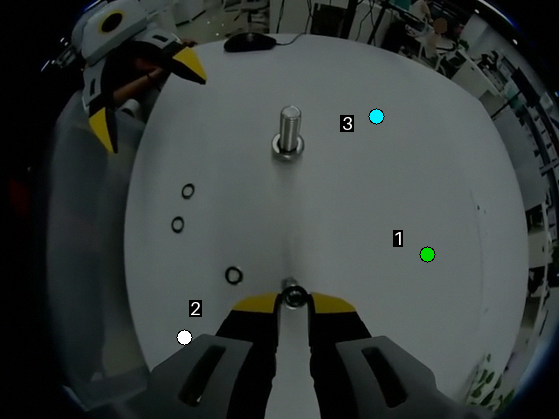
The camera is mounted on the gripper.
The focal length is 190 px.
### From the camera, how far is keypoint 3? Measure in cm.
Approximately 23.0 centimeters.

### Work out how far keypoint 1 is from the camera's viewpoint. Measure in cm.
Approximately 18.5 centimeters.

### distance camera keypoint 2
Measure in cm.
Approximately 15.2 centimeters.

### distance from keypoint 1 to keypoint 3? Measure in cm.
Approximately 21.0 centimeters.

